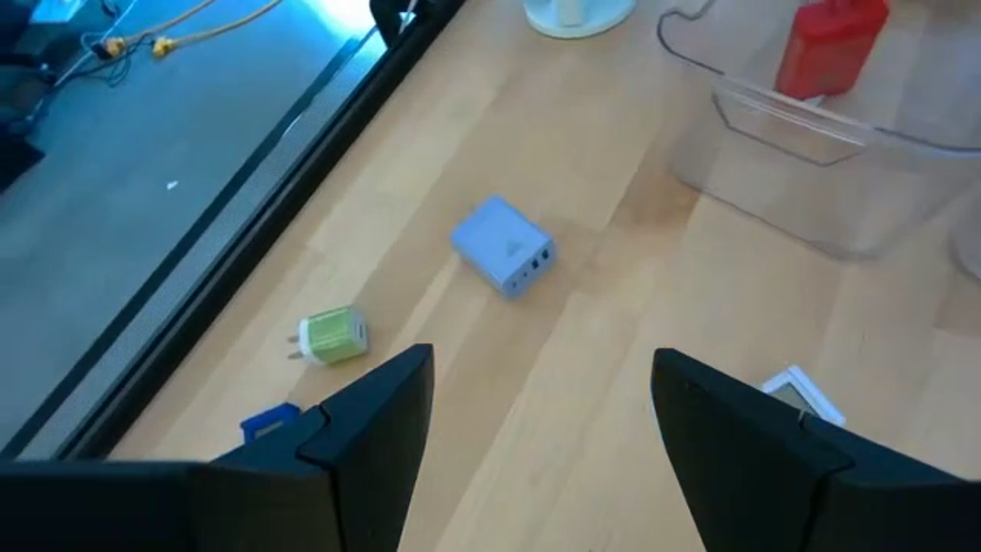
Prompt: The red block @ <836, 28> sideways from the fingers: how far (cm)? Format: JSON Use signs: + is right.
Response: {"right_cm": 19.9}

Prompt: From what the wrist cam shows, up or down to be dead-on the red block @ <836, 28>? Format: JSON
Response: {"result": "up"}

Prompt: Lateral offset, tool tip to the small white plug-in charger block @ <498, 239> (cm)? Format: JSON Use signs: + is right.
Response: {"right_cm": -0.9}

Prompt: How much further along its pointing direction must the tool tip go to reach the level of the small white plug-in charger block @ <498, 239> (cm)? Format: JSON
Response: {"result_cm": 21.5}

